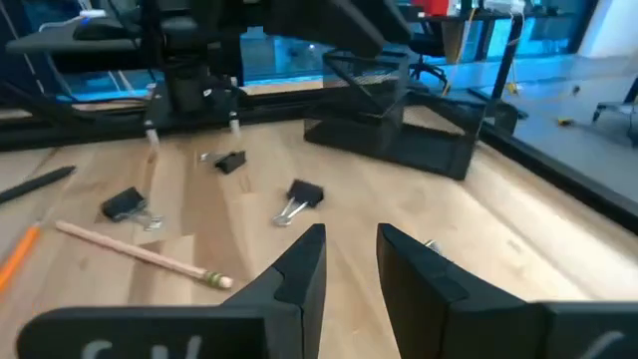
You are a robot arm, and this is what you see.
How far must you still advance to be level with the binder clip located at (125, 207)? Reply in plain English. 16.8cm.
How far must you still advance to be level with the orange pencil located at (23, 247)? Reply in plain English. 12.3cm.
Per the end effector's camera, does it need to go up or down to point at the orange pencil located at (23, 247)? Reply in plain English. Down, as the camera sees it.
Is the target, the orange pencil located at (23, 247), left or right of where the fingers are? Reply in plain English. Left, I think.
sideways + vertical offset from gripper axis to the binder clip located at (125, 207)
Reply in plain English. It's 19.3cm left and 7.1cm down in the gripper's frame.
